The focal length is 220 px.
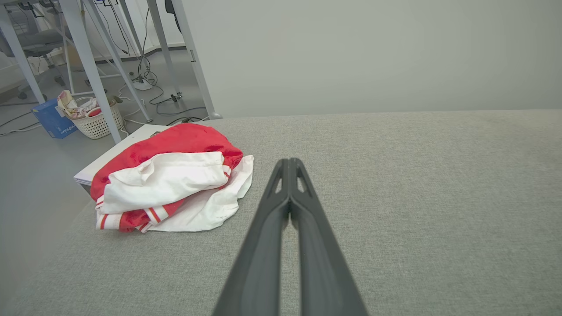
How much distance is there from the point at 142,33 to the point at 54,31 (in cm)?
84.8

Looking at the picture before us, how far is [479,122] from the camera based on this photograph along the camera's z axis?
1.267ft

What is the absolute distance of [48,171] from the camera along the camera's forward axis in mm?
1005

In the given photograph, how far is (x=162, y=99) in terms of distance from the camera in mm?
1563

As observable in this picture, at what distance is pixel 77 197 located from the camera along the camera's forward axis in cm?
83.9

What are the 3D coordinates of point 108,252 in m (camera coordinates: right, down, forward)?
(-0.202, 0.120, 0.244)

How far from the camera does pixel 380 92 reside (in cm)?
62.8

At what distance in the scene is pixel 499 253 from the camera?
19.8 centimetres

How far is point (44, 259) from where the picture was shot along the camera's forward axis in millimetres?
253

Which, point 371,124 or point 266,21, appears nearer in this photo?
point 371,124

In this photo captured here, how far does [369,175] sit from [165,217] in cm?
26.5

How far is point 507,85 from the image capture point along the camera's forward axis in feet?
1.84

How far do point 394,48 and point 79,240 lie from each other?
2.411ft

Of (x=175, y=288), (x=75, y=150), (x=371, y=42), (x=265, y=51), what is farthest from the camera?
(x=75, y=150)

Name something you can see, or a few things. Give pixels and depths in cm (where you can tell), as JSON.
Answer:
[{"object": "blue box", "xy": [50, 120], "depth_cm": 115.4}, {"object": "white basket", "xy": [99, 120]}]

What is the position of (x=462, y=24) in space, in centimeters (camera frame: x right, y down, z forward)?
(43.7, -30.4, 49.2)

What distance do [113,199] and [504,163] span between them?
50.3cm

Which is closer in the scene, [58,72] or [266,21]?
[266,21]
